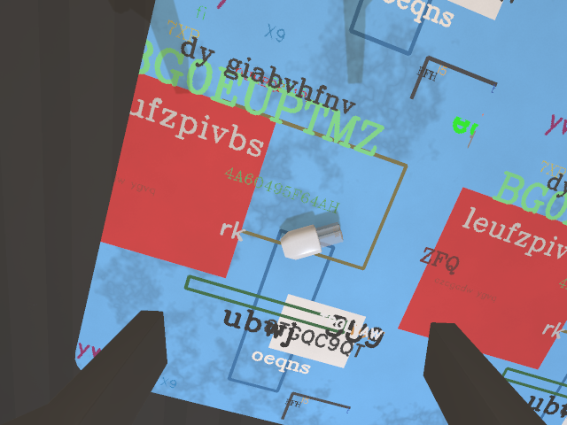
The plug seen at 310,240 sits 20 cm from the camera.
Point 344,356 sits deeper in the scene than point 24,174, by 4 cm.
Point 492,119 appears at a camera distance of 20 cm.
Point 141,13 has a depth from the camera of 18 cm.
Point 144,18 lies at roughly 18 cm from the camera.
